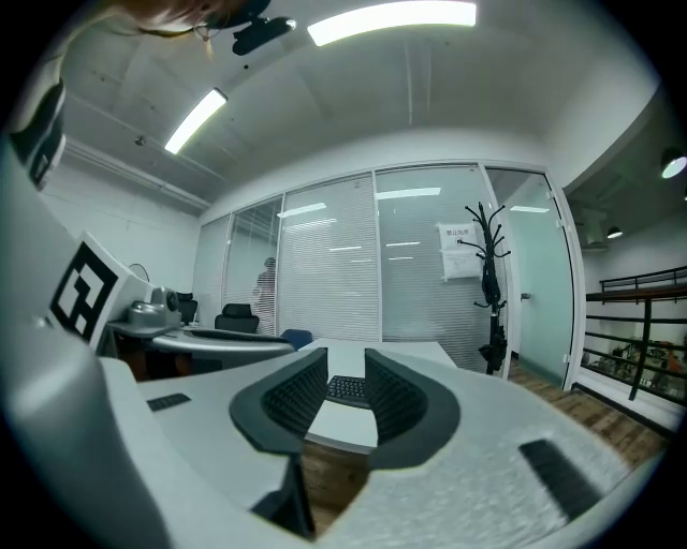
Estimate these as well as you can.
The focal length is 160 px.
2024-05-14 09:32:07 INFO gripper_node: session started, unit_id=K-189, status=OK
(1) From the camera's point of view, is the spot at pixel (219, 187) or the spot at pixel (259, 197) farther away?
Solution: spot at pixel (219, 187)
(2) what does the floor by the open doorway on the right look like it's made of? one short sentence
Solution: It looks like wood planks.
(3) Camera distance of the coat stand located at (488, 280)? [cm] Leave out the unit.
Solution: 84
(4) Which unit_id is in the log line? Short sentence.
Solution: The unit_id is K-189.
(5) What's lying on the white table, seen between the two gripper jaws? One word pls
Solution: Keyboard
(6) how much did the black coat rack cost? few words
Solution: Can't tell from a photo.
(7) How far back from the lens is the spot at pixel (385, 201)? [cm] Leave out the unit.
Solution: 142
